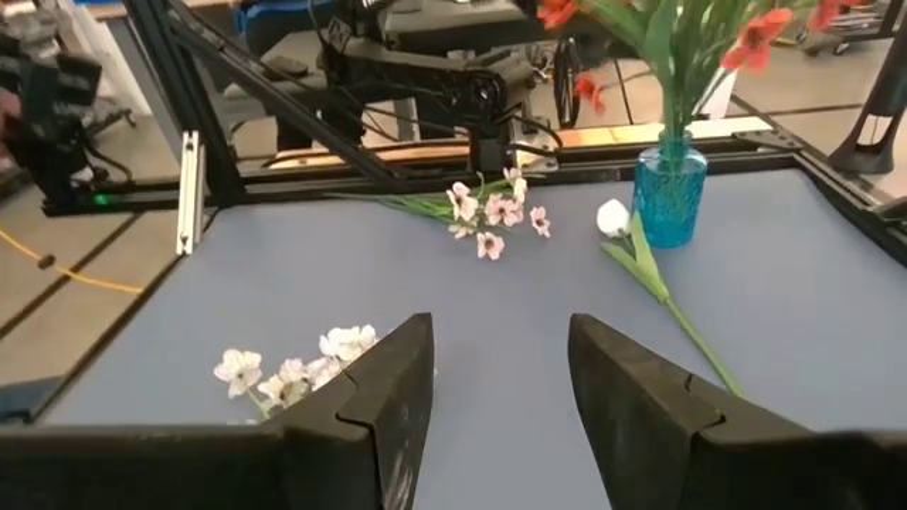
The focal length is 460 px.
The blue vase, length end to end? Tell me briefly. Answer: I'd put the blue vase at 10.6 cm.
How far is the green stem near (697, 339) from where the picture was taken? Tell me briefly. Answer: Around 35.6 cm.
